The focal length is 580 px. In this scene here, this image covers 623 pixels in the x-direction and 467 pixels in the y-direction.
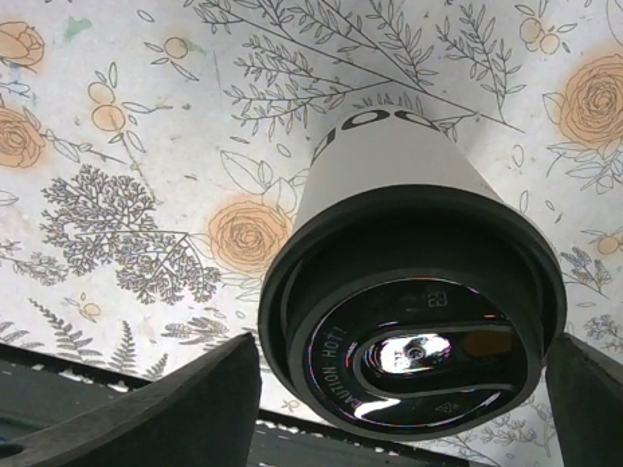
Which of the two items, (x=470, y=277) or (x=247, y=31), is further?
(x=247, y=31)

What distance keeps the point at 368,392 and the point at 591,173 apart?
16.9 centimetres

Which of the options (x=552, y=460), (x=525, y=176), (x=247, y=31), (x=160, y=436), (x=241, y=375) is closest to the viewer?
(x=160, y=436)

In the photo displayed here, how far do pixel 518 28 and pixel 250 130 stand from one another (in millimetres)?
119

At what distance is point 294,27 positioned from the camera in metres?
0.235

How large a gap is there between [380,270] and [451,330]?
0.026m

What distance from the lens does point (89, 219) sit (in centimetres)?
28.1

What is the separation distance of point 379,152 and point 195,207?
0.398ft

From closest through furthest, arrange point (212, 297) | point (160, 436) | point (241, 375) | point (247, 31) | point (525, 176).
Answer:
1. point (160, 436)
2. point (241, 375)
3. point (247, 31)
4. point (525, 176)
5. point (212, 297)

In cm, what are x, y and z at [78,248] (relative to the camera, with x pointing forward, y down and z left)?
(29.0, 0.8, 10.7)

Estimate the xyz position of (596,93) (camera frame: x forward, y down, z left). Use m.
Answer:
(0.242, -0.062, -0.125)

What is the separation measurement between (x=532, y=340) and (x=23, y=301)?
0.253 meters

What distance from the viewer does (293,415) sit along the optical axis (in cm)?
34.5

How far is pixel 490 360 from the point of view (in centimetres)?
15.5

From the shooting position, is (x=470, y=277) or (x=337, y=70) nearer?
(x=470, y=277)

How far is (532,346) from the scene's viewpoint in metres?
0.146

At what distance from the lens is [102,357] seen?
32.4 centimetres

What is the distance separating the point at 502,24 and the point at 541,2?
17 mm

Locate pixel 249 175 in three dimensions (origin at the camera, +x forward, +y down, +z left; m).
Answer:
(0.268, -0.025, 0.026)

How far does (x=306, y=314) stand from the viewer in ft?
0.491

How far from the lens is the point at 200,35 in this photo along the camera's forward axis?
0.784 feet

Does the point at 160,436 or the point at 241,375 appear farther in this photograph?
the point at 241,375

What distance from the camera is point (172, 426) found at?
0.319ft
